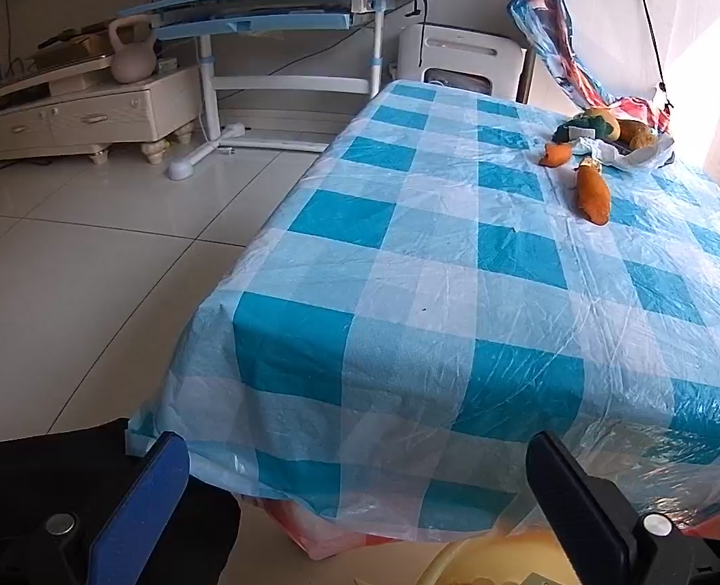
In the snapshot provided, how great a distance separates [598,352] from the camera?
0.604ft

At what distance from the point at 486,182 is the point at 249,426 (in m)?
0.25

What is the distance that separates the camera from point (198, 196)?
1.18 metres

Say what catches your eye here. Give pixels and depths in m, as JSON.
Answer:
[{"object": "blue desk", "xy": [276, 7], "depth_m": 0.925}, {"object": "white appliance", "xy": [461, 59], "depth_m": 1.058}, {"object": "low cabinet", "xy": [85, 113], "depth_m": 1.248}, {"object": "blue-and-white checked cloth", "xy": [495, 284], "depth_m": 0.221}]

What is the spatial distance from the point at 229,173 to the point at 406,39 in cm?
69.7

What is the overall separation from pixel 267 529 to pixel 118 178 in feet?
4.31

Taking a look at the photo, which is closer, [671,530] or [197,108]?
[671,530]

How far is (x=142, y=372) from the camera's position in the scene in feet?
2.29

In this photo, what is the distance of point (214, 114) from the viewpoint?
138.0 centimetres

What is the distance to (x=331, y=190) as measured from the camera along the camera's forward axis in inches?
11.44

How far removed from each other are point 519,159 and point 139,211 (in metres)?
1.10

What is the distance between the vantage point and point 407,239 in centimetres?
25.0

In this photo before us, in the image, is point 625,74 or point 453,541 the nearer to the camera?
point 453,541

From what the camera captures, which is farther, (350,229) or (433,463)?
(350,229)

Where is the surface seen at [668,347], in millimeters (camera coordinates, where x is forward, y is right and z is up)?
(190, 175, -28)

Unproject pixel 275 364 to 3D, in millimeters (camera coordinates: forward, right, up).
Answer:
(199, -41, -35)

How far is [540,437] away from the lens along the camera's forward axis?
0.10m

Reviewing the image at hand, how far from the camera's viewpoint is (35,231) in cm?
105.2
